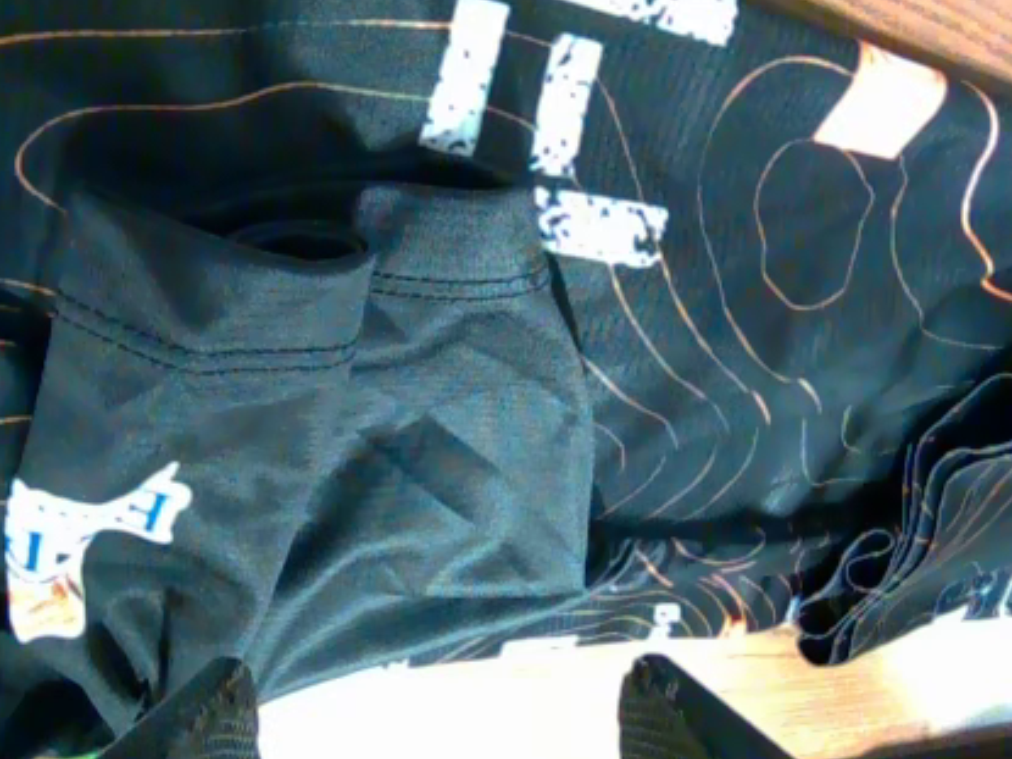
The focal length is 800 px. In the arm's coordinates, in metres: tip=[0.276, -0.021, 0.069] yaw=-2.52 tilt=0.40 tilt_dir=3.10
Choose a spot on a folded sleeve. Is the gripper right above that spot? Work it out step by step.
Folded sleeve: at (315, 391)
Spot straight below the gripper: (329, 405)
Error right in the picture: about -0.002 m
Error up in the picture: about 0.004 m
Picture right, in the arm's axes = (cos(yaw), sin(yaw)) = (cos(-2.52), sin(-2.52)) = (-0.813, -0.582)
Picture up, in the arm's axes = (-sin(yaw), cos(yaw)) = (0.582, -0.813)
Move = error right * picture right + error up * picture up = -0.002 * (-0.813, -0.582) + 0.004 * (0.582, -0.813) = (0.004, -0.002) m
Target = tip + move = (0.276, -0.021) + (0.004, -0.002) = (0.280, -0.023) m
Distance to move = sqrt(0.004^2 + (-0.002)^2) = 0.004 m
Lined up (within 0.02 m)? 0.004 < 0.02, so yes
